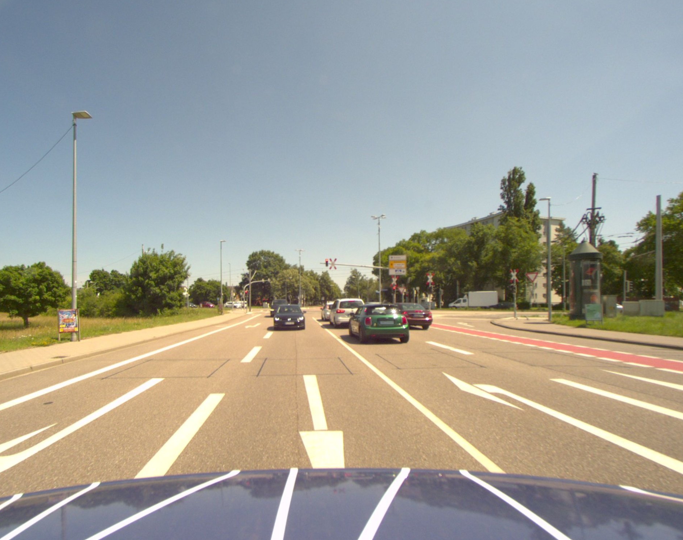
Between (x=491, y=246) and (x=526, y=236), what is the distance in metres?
5.99

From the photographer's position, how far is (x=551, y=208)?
86.2 ft

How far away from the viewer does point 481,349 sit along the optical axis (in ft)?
37.4

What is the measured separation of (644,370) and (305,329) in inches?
565

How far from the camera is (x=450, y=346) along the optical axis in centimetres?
1211

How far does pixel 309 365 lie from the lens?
838 cm

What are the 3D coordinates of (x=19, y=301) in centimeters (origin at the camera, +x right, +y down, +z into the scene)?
(-3145, 293, 2780)

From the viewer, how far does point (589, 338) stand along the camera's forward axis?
16.0 m

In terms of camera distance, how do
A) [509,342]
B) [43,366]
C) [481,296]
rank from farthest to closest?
[481,296]
[509,342]
[43,366]

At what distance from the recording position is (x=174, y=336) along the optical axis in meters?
15.3

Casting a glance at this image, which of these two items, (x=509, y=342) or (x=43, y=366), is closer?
(x=43, y=366)

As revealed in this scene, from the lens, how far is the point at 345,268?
36886 millimetres

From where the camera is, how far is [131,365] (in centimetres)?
806

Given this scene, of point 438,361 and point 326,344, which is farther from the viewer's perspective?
point 326,344

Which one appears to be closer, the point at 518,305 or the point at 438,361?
the point at 438,361

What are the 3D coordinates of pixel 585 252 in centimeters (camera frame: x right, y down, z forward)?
(1491, -88, 2333)

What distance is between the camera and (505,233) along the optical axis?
65114 mm

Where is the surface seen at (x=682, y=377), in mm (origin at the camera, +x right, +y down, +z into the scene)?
(7090, 2328, 7939)

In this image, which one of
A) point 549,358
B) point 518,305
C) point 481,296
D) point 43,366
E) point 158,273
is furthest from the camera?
point 481,296

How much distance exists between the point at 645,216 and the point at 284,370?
2945 inches

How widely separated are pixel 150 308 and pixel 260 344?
141 ft

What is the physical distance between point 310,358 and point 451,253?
2576 inches

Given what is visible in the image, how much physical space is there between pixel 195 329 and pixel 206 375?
1304 cm
